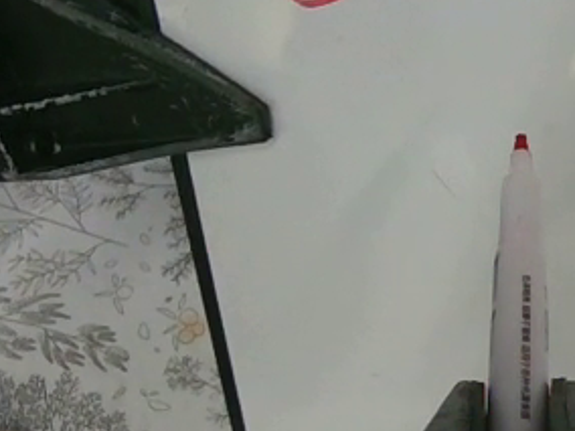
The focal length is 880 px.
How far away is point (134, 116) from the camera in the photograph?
0.306m

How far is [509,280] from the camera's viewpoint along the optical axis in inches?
5.97

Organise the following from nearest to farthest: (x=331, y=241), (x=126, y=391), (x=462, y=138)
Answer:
(x=462, y=138) < (x=331, y=241) < (x=126, y=391)

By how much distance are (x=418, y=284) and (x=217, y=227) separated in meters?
0.074

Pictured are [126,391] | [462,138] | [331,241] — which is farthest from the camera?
[126,391]

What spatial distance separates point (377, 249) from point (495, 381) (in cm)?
18.4

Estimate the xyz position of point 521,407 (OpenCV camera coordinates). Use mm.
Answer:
(35, 29, 126)

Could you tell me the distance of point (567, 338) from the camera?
31.0 centimetres

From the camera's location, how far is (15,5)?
293 millimetres

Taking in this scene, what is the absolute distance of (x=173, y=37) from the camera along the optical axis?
0.986 feet

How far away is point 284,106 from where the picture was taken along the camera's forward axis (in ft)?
0.990

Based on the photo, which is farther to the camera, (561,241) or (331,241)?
(331,241)

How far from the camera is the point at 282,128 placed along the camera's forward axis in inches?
12.04

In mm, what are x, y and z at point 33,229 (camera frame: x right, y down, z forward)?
(-125, 9, 501)

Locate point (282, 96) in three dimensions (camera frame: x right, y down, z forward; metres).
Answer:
(0.000, -0.039, 0.300)

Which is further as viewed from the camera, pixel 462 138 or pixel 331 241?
pixel 331 241

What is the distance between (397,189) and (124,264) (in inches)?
8.36

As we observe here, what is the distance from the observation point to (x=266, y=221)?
0.324 m

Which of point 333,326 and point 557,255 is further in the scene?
point 333,326

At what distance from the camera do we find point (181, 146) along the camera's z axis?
1.008 ft

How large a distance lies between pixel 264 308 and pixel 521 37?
14.1cm

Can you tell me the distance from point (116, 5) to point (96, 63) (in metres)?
0.019

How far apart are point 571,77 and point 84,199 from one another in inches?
11.84
